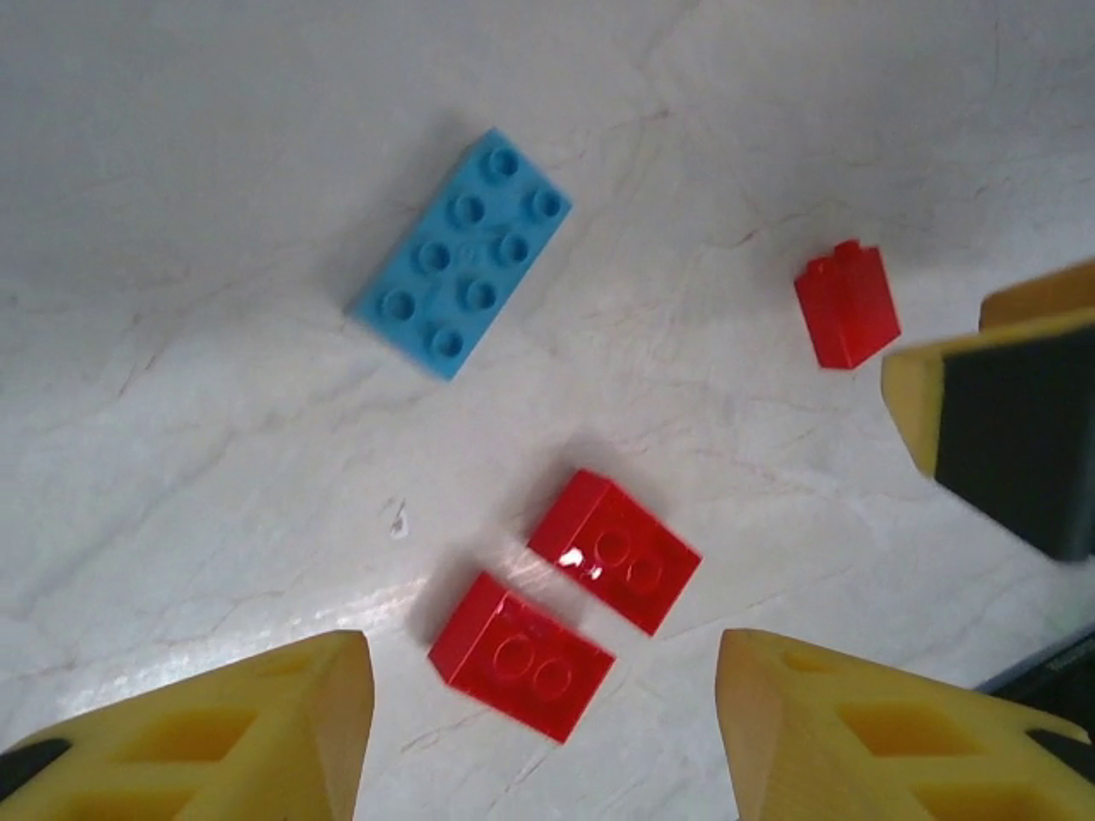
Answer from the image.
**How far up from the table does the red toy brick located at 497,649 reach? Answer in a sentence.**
The red toy brick located at 497,649 rises 2.2 cm from the table.

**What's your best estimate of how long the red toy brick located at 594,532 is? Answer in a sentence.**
Based on the photo, the length of the red toy brick located at 594,532 is estimated at 5.1 cm.

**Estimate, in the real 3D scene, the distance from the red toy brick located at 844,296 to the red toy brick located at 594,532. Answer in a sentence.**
Going straight from the red toy brick located at 844,296 to the red toy brick located at 594,532 covers 13.3 cm.

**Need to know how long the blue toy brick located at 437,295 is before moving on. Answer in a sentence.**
Judging from the image, the blue toy brick located at 437,295 is about 6.3 cm long.

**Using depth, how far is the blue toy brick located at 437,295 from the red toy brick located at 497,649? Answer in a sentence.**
The red toy brick located at 497,649 lies at a distance from the blue toy brick located at 437,295 of about 10.3 cm.

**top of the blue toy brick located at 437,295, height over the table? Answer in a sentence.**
Measured up from the table, the highest point of the blue toy brick located at 437,295 is at 2.4 cm.

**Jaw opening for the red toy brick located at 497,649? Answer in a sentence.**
The real width of the red toy brick located at 497,649 is roughly 3.0 cm.

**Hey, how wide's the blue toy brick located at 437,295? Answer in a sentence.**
The real width of the blue toy brick located at 437,295 is roughly 3.2 cm.

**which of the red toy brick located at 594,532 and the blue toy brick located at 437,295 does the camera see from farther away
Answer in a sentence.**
Given the red toy brick located at 594,532 and the blue toy brick located at 437,295, the farther one from the lens is the red toy brick.

